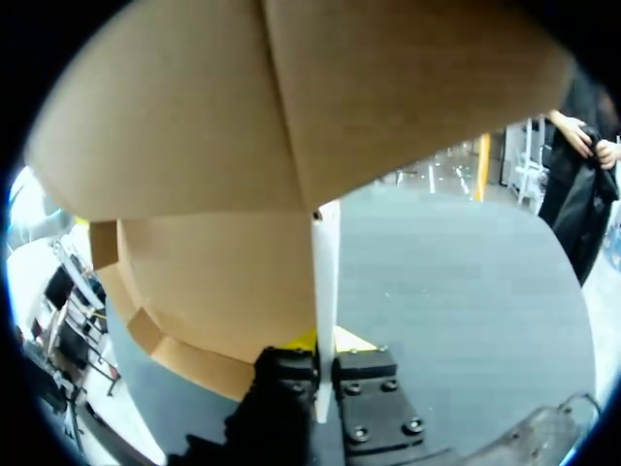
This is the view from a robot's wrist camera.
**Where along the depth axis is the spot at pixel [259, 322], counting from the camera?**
approximately 121 mm

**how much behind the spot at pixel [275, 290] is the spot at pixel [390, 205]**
approximately 328 mm

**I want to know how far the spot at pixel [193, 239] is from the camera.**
approximately 104 mm

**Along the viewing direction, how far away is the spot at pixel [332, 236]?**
approximately 64 mm

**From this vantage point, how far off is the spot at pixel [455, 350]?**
approximately 166 mm

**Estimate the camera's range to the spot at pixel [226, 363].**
approximately 143 mm

